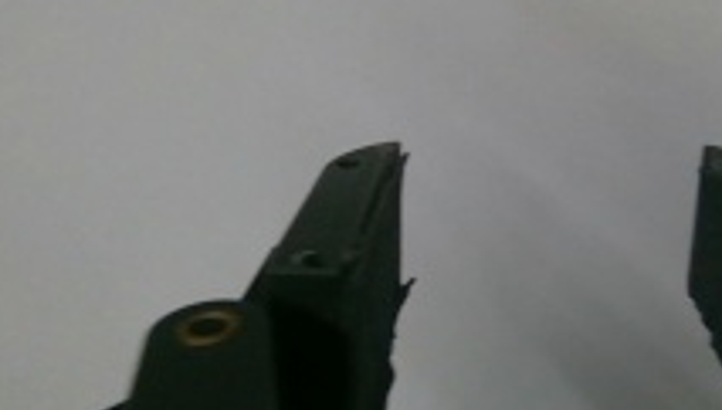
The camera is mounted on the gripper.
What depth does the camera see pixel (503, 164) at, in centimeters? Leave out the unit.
16.2
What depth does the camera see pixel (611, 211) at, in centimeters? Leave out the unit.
15.2
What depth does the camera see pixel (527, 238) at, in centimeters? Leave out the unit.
15.4
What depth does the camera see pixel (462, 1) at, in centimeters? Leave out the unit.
18.1
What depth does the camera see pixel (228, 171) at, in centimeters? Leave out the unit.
18.0
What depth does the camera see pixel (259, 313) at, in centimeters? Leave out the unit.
7.3
